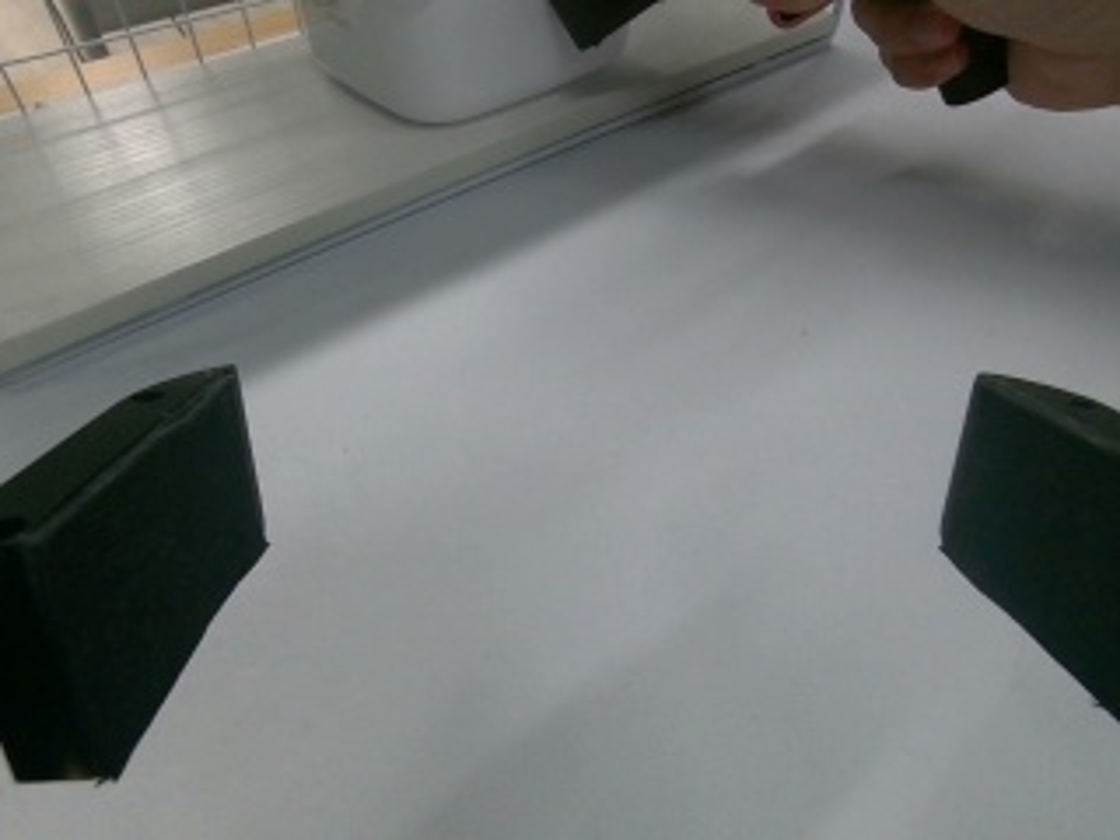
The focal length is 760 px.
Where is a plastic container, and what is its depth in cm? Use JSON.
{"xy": [442, 61], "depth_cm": 27.2}
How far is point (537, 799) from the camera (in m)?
0.140
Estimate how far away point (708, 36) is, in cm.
34.7
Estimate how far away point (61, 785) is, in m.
0.141
